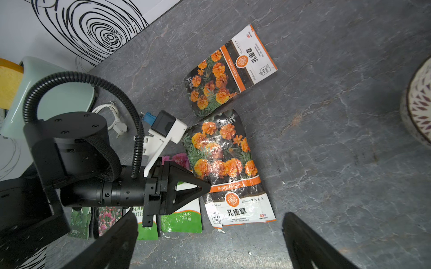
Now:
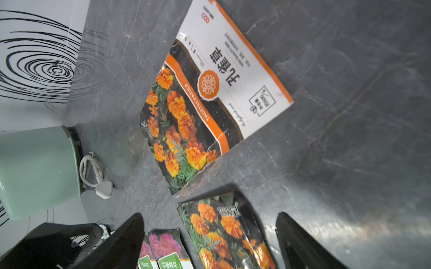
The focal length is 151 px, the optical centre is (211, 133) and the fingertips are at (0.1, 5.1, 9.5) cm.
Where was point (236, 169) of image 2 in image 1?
[245, 102]
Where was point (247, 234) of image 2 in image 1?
[237, 133]
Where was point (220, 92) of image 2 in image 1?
[247, 65]
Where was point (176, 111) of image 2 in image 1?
[217, 73]
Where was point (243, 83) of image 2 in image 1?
[259, 62]
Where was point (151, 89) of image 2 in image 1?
[205, 60]
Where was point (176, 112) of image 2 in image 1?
[217, 73]
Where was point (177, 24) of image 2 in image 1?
[231, 35]
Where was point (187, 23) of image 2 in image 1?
[238, 36]
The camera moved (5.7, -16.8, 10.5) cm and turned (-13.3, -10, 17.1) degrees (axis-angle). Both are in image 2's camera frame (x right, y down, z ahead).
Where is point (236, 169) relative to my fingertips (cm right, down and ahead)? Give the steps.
In image 1: (245, 102)
Lens distortion: small
With the camera's turn undone = (245, 102) rotated by (13.3, 10, -17.1) degrees = (260, 46)
Disparity in y = 46 − 169 = -123 px
Pixels from centre = 46 − 133 = -87 px
Depth = (focal length × move down − pixels from centre × move ahead) / disparity = (151 × (-16.8) − (-87) × 10.5) / (-123) = (-2536.8 − (-913.5)) / (-123) = -1623.3 / (-123) = 13.2 cm
Right of the camera ≈ 2.3 cm
Down from the camera ≈ 2.9 cm
Offset = (right, down, depth) − fingertips = (2.3, 2.9, 13.2) − (0.1, 5.1, 9.5) = (2.2, -2.2, 3.7) cm
Would closing now pinch that exact spot? no
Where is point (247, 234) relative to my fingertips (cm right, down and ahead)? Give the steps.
In image 1: (237, 133)
Lens distortion: small
With the camera's turn undone = (237, 133) rotated by (13.3, 10, -17.1) degrees = (260, 84)
Disparity in y = 84 − 234 = -150 px
Pixels from centre = 84 − 133 = -49 px
Depth = (focal length × move down − pixels from centre × move ahead) / disparity = (151 × (-16.8) − (-49) × 10.5) / (-150) = (-2536.8 − (-514.5)) / (-150) = -2022.3 / (-150) = 13.5 cm
Right of the camera ≈ 3.2 cm
Down from the camera ≈ 8.4 cm
Offset = (right, down, depth) − fingertips = (3.2, 8.4, 13.5) − (0.1, 5.1, 9.5) = (3.1, 3.3, 4.0) cm
Would closing now pinch that exact spot? no
